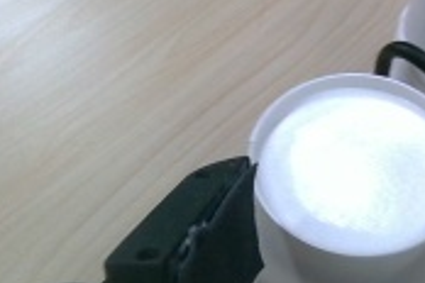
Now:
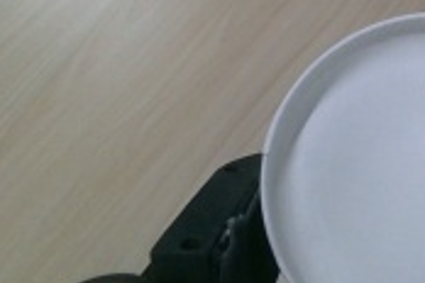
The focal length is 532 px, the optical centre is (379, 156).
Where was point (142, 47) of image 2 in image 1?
[76, 56]
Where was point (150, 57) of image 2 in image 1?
[83, 66]
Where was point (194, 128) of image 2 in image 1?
[121, 139]
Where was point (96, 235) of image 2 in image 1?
out of view
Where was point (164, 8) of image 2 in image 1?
[107, 22]
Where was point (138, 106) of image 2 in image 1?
[60, 112]
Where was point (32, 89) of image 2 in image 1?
out of view
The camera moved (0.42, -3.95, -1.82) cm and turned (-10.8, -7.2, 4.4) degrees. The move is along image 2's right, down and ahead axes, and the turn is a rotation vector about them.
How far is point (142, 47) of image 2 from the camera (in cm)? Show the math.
Same point in image 1: (76, 56)
Lens distortion: small
Without the rotation = (76, 56) rotated by (10.8, 7.2, -4.4) degrees = (137, -22)
Shift in y = -22 - 47 = -69 px
Pixels from centre = -22 - 156 = -178 px
Depth = (focal length * move down - pixels from centre * move ahead) / shift = (532 * (-3.95) - (-178) * (-1.82)) / (-69) = (-2101.4 - 323.96) / (-69) = -2425.36 / (-69) = 35.2 cm
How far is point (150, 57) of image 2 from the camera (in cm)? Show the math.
Same point in image 1: (83, 66)
Lens distortion: small
Without the rotation = (83, 66) rotated by (10.8, 7.2, -4.4) degrees = (145, -12)
Shift in y = -12 - 57 = -69 px
Pixels from centre = -12 - 156 = -168 px
Depth = (focal length * move down - pixels from centre * move ahead) / shift = (532 * (-3.95) - (-168) * (-1.82)) / (-69) = (-2101.4 - 305.76) / (-69) = -2407.16 / (-69) = 34.9 cm
